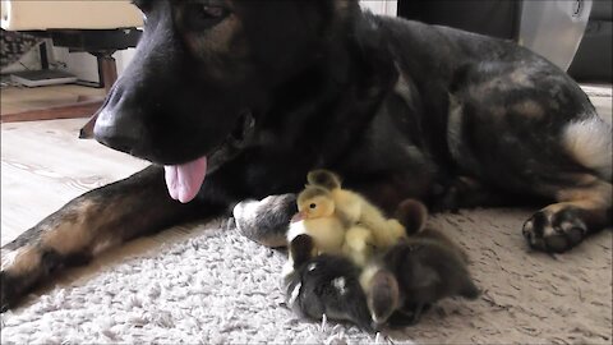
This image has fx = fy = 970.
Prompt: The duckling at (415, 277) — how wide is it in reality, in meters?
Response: 0.063 m

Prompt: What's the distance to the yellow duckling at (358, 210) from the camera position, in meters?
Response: 0.957 m

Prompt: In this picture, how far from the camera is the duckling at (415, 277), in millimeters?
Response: 860 mm

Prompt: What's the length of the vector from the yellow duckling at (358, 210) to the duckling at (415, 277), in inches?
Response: 4.8 in

